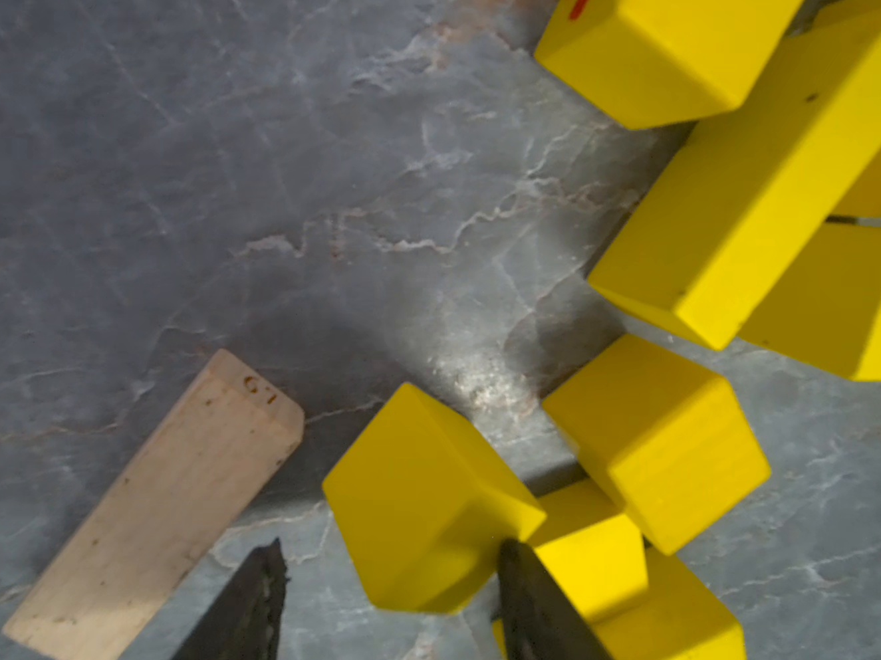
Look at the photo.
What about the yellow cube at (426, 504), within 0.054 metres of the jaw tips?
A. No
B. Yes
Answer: B
